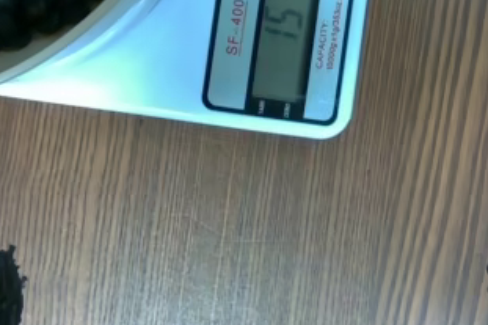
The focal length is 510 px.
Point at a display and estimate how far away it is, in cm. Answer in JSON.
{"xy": [287, 13], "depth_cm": 20.5}
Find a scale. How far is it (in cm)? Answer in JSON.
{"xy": [239, 58], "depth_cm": 20.2}
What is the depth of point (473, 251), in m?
0.226
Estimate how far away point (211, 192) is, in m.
0.220
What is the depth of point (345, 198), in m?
0.223
